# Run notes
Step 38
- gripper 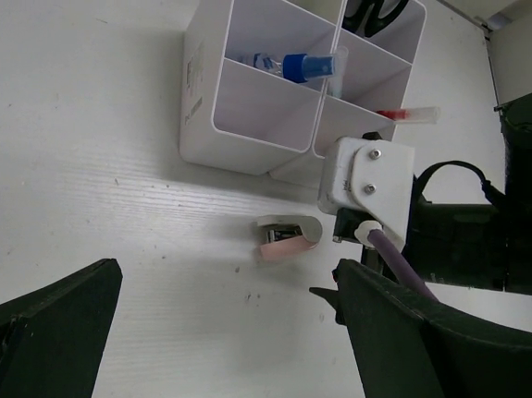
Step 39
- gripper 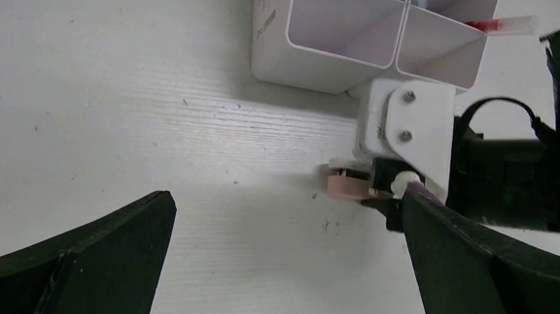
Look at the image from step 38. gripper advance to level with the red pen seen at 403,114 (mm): 208
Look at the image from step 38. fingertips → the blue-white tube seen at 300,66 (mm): 201
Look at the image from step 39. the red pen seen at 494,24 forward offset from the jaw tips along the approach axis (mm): 206
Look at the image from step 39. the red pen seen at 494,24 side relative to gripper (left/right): right
